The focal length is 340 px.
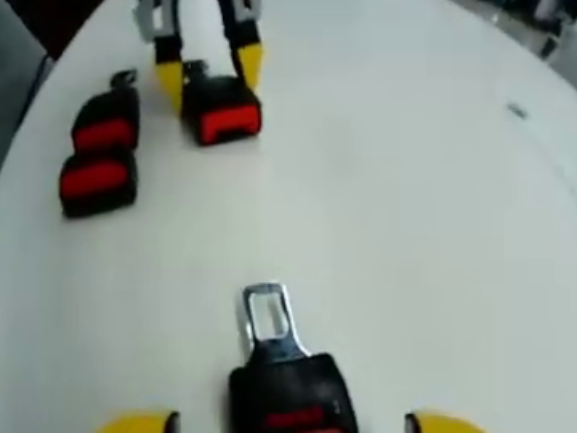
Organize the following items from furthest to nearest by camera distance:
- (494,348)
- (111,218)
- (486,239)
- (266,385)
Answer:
(486,239) > (111,218) > (494,348) > (266,385)

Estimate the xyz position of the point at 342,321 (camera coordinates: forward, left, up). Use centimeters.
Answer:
(17.0, -2.9, -5.5)

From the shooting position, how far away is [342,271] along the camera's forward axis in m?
0.190

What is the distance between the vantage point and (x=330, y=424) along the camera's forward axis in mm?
108

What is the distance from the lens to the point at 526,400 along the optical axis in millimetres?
147

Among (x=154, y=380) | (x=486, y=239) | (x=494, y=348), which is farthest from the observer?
(x=486, y=239)

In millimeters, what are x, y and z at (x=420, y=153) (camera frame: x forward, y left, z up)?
(277, -114, 58)

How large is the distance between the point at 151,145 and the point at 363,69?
0.261 m

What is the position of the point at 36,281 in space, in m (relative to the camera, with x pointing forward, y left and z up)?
(0.161, 0.153, -0.033)

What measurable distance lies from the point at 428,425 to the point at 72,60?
515mm

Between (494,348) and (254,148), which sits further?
(254,148)

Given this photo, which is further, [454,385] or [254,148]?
[254,148]

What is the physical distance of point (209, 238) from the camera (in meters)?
0.194

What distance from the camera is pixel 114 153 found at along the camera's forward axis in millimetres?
192

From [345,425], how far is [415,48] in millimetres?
538

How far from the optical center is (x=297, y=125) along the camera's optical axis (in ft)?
0.903

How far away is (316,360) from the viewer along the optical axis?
5.02 inches

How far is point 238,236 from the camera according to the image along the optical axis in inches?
7.77

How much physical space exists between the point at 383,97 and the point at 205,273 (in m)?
0.264

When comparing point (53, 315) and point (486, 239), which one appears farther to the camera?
point (486, 239)

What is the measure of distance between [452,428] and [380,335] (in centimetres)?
8.9

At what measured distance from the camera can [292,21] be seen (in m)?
0.468

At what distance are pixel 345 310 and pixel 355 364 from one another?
3.1cm
